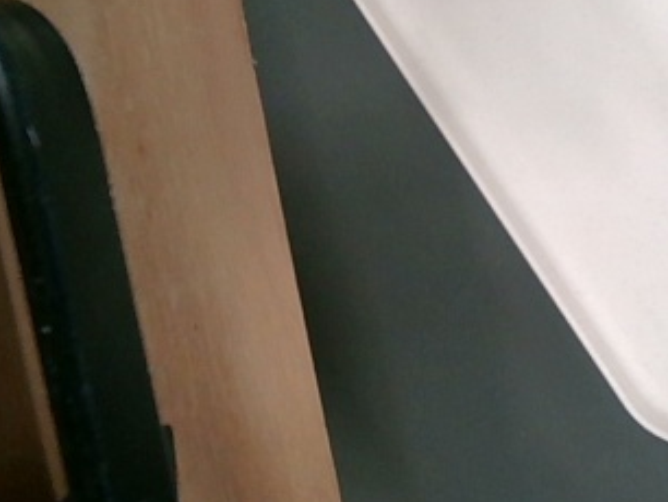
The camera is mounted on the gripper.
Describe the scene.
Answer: A close view shows a dark grey flat surface beside a strip of light brown wood. A pale, off-white object with a raised rim and a rounded corner reaches in from the upper right. A black, round-cornered part runs down the left edge of the photo.
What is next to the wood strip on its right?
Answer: A dark grey flat surface is next to the wood strip on its right.
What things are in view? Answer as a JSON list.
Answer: ["pale flat object with a raised rim", "dark grey surface", "light brown wood strip", "black part with a rounded corner"]
Report the depth value at the point located at (66, 282). (in cm)
Answer: 11.6 cm
